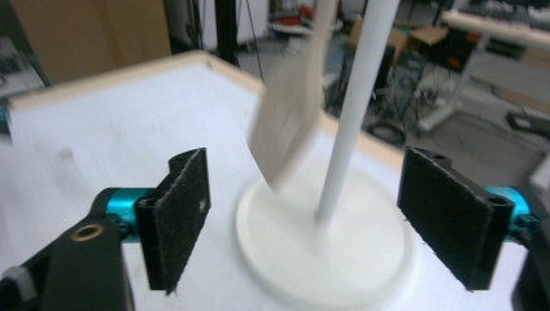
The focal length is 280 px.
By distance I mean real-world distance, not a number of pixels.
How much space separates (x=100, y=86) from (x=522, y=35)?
1.392 metres

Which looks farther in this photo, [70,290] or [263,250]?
[263,250]

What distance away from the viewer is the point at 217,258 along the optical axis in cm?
29.6

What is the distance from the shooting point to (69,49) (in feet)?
5.185

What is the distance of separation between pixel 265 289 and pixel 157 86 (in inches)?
18.81

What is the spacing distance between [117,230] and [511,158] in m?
1.956

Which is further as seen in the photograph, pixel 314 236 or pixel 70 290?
pixel 314 236

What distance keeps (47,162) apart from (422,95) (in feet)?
6.732

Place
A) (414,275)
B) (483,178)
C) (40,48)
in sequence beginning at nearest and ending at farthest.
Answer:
1. (414,275)
2. (483,178)
3. (40,48)

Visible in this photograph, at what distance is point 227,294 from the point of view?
10.54 inches

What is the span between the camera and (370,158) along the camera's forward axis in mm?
440

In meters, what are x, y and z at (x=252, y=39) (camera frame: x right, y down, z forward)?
(-0.198, -1.057, 2.541)

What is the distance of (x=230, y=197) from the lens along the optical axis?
361 mm

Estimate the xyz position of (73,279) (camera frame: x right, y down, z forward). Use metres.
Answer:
(-0.035, 0.021, 0.049)

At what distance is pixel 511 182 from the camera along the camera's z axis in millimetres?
1366

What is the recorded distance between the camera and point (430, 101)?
1.889 m

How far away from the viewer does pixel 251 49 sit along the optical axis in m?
2.562

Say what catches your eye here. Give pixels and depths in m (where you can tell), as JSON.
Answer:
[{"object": "pole", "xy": [353, 109], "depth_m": 0.228}, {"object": "spatula", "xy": [289, 123]}]
